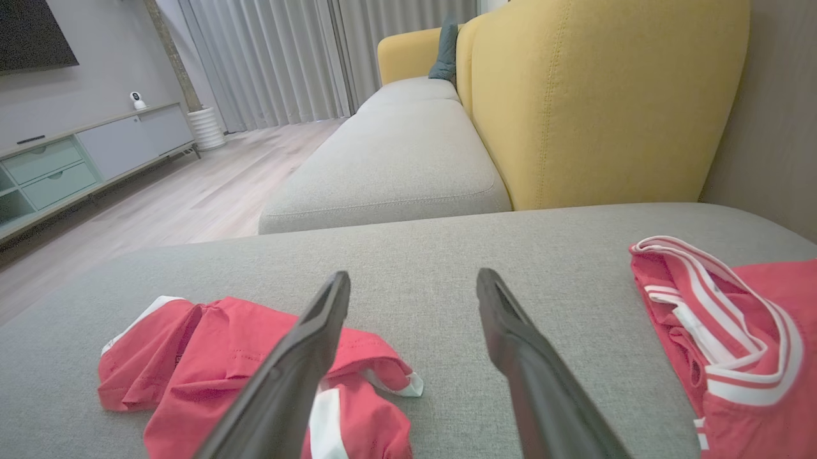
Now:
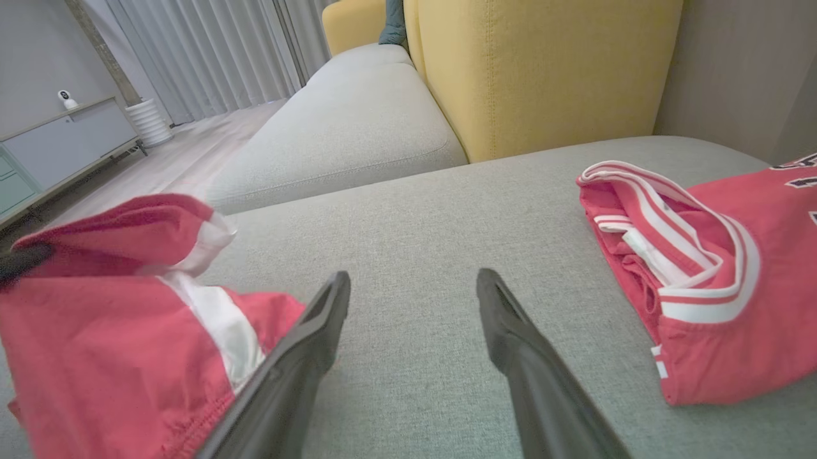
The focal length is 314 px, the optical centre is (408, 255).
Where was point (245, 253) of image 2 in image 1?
[309, 274]
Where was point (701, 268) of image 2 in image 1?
[746, 351]
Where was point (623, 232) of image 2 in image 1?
[673, 305]
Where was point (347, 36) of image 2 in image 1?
[399, 67]
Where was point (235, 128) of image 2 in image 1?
[283, 142]
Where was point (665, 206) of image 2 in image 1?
[715, 287]
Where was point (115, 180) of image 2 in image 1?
[169, 178]
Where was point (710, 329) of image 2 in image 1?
[752, 411]
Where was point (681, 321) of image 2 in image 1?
[725, 400]
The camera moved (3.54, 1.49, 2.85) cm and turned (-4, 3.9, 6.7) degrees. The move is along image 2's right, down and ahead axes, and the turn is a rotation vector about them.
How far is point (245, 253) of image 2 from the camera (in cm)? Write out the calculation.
Match in image 1: (309, 274)
Lens distortion: small
Without the rotation = (309, 274) rotated by (4, -3.9, -6.7) degrees = (287, 265)
Disparity in x = 287 - 245 = 42 px
Pixels from centre = 287 - 408 = -121 px
Depth = (focal length * move right - pixels from centre * move ahead) / disparity = (314 * 3.54 - (-121) * 2.85) / 42 = (1111.56 - (-344.85)) / 42 = 1456.41 / 42 = 34.7 cm
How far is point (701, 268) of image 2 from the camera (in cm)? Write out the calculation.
Match in image 1: (746, 351)
Lens distortion: too large to triangulate
Depth ≈ 17.6 cm
